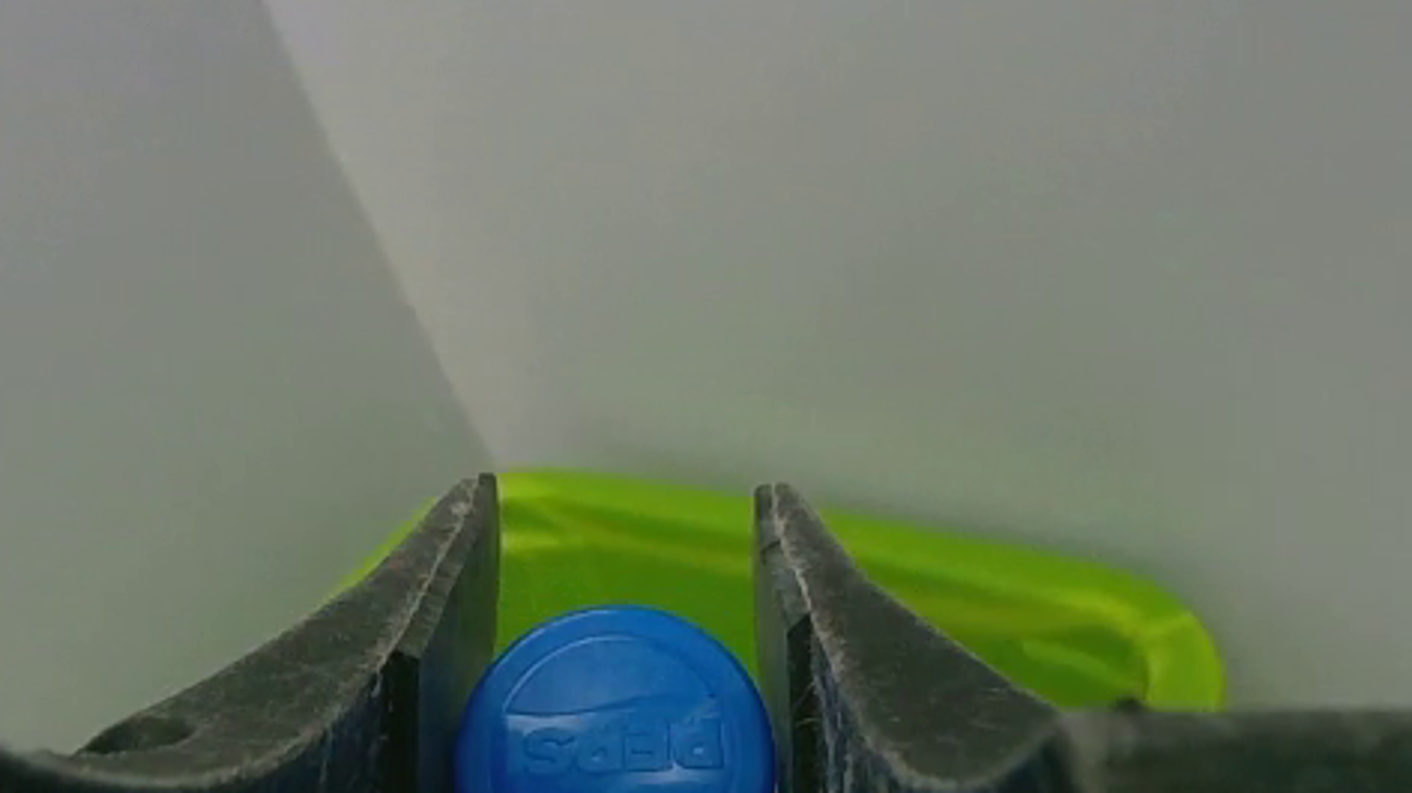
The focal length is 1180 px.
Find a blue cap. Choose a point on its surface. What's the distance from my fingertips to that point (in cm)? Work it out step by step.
Where the fingertips would meet: pixel (639, 516), depth ≈ 14.9 cm
Blue cap: pixel (611, 743), depth ≈ 10.7 cm
Forward = object depth - fingertip depth = 10.7 - 14.9 = -4.2 cm
Right of the fingertips ≈ -0.1 cm
Down from the fingertips ≈ 1.5 cm
Total distance = sqrt(forward^2 + right^2 + down^2) = sqrt((-4.2)^2 + (-0.1)^2 + 1.5^2) = 4.5 cm
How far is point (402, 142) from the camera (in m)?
0.456
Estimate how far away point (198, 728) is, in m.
0.077
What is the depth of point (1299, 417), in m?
0.277
